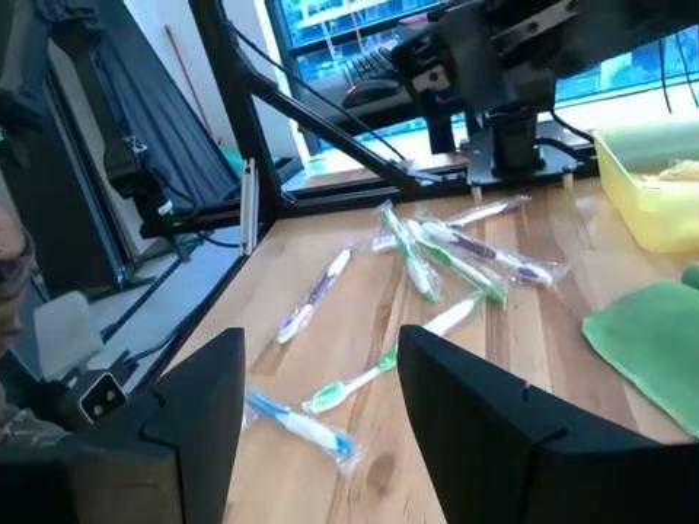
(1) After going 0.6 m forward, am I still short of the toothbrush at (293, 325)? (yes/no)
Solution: no
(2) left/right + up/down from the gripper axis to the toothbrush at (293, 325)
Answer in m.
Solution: left by 0.002 / down by 0.177
